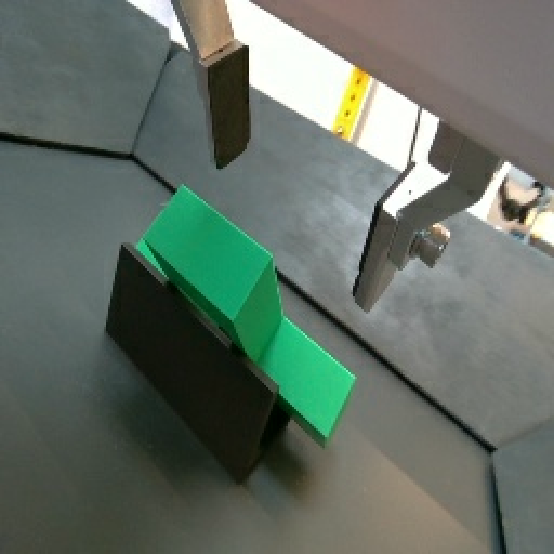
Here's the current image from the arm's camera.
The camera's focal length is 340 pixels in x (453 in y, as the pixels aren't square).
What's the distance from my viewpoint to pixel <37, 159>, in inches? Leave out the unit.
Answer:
14.9
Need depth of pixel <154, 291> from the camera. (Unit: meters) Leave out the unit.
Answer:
0.198
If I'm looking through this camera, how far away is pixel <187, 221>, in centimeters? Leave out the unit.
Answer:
17.0
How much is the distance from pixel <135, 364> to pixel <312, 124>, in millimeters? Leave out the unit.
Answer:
395
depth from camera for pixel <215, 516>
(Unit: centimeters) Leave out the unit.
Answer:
16.3
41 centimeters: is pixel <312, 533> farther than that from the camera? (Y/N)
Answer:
N
